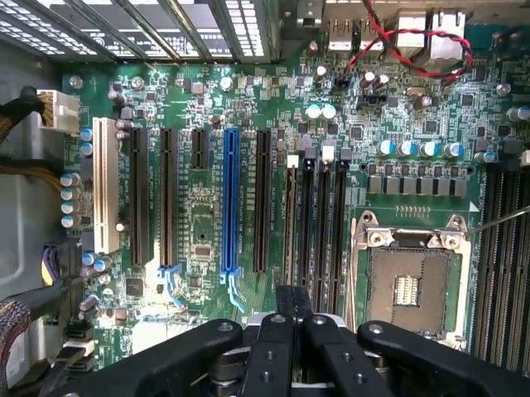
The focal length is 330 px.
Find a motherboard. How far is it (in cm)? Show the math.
Location: (224, 184)
Opposite edges: (64, 208), (484, 189)
Span in pixels = √((484 − 64)² + (208 − 189)²) = 420 px
True span ≈ 26.8 cm
Distance from the camera = focal length × true span ÷ span in pixels = 330 × 26.8 ÷ 420 = 21.1 cm
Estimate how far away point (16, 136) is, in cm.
19.1
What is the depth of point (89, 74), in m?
0.209
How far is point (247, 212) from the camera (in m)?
0.212
